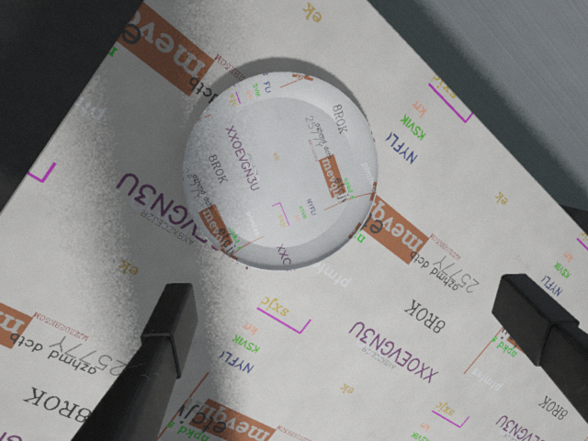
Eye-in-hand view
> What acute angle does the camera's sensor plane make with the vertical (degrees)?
70
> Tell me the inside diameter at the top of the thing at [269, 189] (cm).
19.7
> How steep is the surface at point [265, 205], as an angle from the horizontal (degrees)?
0
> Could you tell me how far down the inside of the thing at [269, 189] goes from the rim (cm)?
1.7
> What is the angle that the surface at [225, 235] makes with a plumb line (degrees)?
60
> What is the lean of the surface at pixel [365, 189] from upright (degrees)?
54
